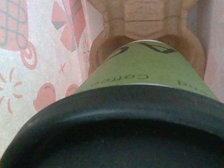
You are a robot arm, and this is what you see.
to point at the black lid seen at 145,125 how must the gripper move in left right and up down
right 0.001 metres, up 0.039 metres
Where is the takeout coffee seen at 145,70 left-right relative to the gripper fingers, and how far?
right 0.002 metres
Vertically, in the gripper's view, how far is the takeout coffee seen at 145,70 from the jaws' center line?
up 0.042 metres
